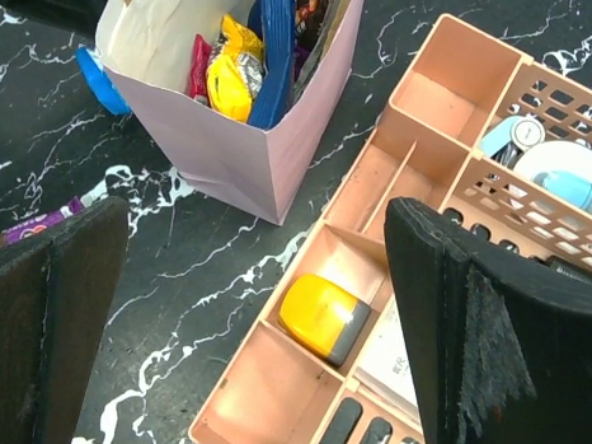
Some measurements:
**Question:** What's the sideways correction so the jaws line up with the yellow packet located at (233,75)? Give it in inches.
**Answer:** Maybe 0.7 inches left.

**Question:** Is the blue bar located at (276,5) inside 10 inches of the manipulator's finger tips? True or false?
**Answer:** true

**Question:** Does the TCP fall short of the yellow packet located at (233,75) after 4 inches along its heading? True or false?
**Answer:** true

